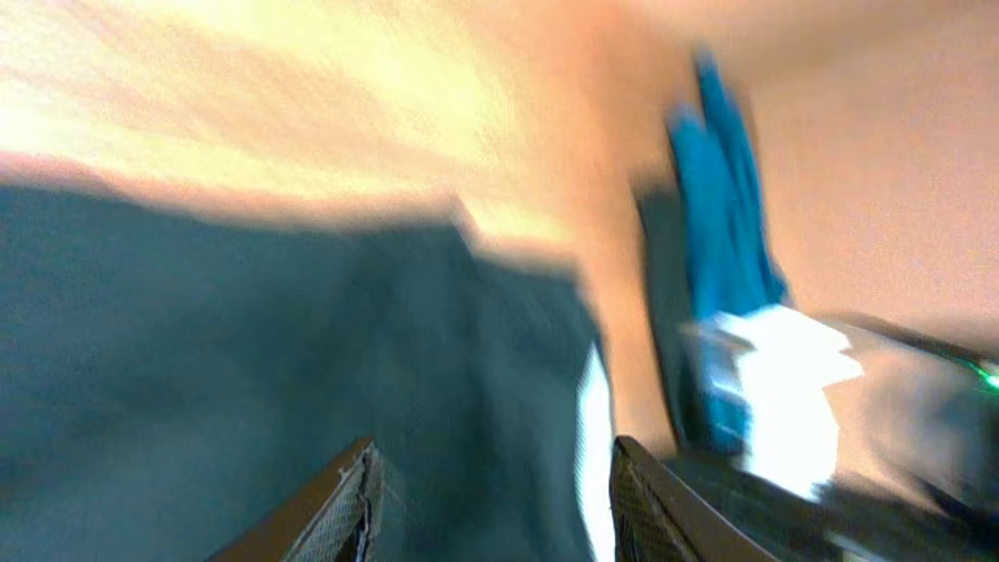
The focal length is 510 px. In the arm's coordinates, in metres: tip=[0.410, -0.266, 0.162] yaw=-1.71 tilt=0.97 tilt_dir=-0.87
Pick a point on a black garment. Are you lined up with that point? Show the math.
Black garment: pixel (220, 348)
Spot straight below the gripper: (215, 417)
Gap right in the picture ≈ -0.001 m
Gap up in the picture ≈ 0.029 m
Picture right, in the arm's axes = (cos(yaw), sin(yaw)) = (cos(-1.71), sin(-1.71)) = (-0.139, -0.990)
Picture up, in the arm's axes = (-sin(yaw), cos(yaw)) = (0.990, -0.139)
Move = gap right × picture right + gap up × picture up = -0.001 × (-0.139, -0.990) + 0.029 × (0.990, -0.139) = (0.029, -0.003) m
Target = tip + move = (0.410, -0.266) + (0.029, -0.003) = (0.439, -0.269) m
Length of the move = √(0.029² + (-0.003)²) = 0.029 m
Lined up (within 0.02 m)? 0.029 ≥ 0.02, so no
